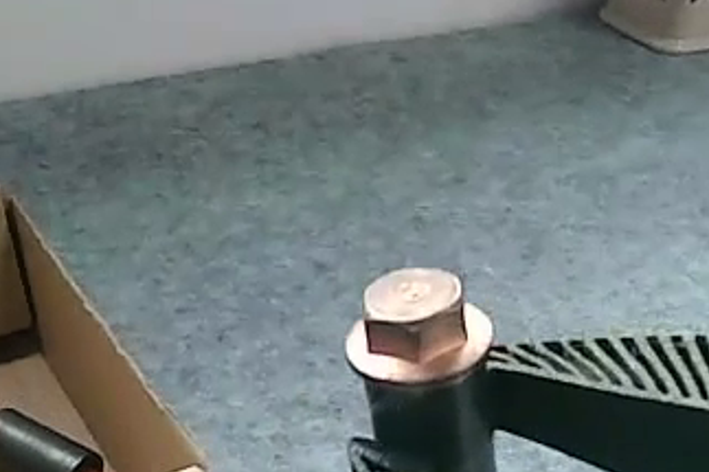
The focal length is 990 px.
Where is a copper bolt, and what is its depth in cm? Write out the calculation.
Location: (415, 334)
Edges: (356, 326), (490, 326)
Apparent size = 490 - 356 = 134 px
Real size ≈ 2.0 cm
Distance = focal length * real size / apparent size = 990 * 2.0 / 134 = 14.8 cm
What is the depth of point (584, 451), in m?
0.16
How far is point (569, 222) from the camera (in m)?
0.45
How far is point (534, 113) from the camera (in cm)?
52.4
